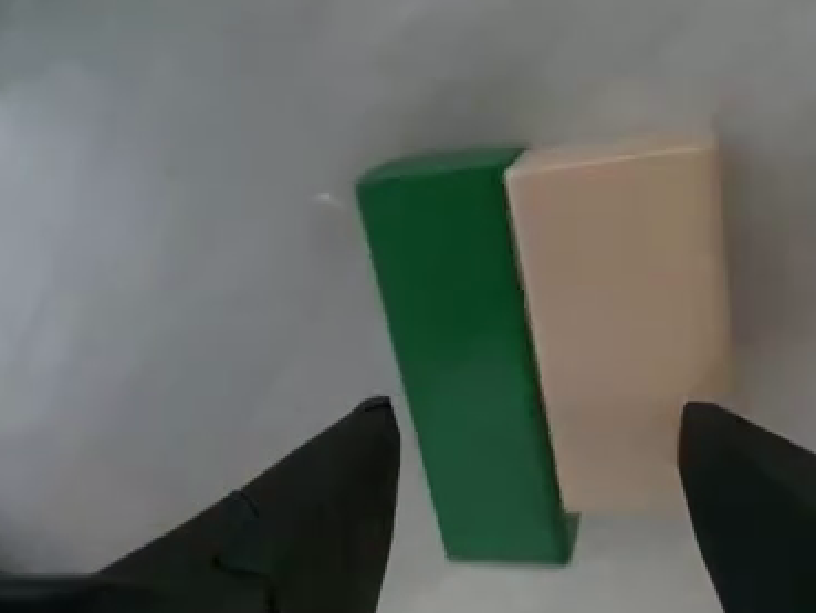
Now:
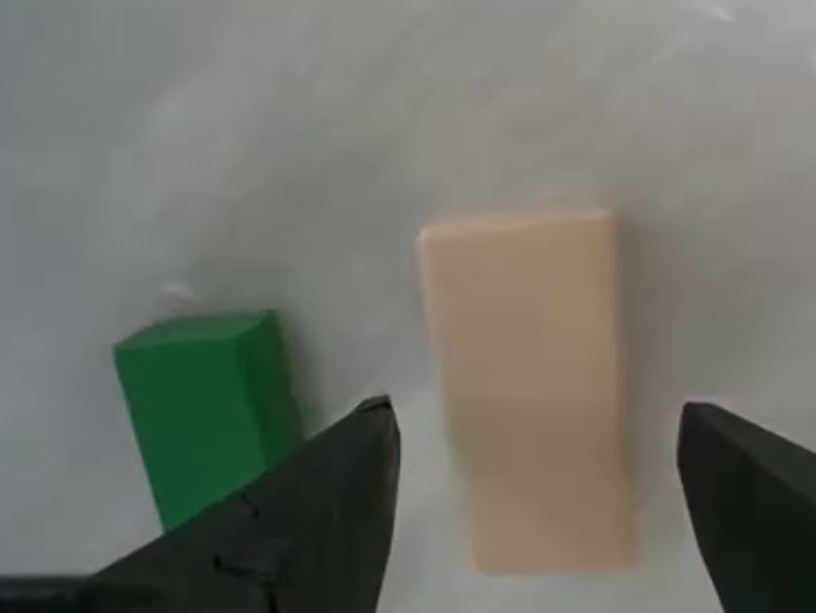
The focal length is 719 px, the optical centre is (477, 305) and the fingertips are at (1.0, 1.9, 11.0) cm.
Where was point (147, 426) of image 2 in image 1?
[387, 269]
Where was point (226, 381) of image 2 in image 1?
[475, 220]
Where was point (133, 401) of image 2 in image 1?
[374, 243]
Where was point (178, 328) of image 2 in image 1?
[421, 162]
